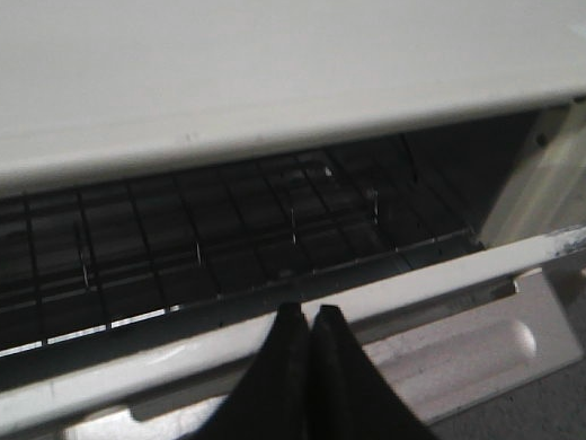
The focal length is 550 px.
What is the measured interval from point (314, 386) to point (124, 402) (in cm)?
4.8

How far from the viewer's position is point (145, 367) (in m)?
0.117

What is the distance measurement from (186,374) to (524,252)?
0.109 meters

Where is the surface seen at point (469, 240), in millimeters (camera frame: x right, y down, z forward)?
(99, 12, 311)

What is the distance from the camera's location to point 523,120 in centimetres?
25.4

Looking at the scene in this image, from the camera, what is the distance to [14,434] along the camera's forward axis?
0.358ft

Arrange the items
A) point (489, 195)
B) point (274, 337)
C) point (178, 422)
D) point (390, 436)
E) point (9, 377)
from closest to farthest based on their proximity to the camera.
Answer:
point (390, 436) < point (274, 337) < point (178, 422) < point (9, 377) < point (489, 195)

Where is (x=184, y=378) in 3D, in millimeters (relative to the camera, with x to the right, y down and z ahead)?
(-23, 33, 119)

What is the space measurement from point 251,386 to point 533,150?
21.5 cm

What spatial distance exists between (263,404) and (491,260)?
109 millimetres

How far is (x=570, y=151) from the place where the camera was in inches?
9.51

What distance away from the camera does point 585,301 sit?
0.359m

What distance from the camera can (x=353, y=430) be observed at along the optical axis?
2.82 inches

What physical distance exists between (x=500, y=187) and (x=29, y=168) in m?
0.226

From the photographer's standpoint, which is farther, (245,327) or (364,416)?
(245,327)

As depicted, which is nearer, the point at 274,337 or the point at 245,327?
the point at 274,337

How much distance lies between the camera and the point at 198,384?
123 mm

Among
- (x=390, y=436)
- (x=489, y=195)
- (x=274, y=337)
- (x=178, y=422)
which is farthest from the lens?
(x=489, y=195)

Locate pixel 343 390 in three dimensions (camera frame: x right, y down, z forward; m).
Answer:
(0.007, 0.024, 0.081)

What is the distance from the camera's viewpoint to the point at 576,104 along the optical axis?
0.226 metres

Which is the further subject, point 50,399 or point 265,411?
point 50,399

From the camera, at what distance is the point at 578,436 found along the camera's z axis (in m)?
0.296
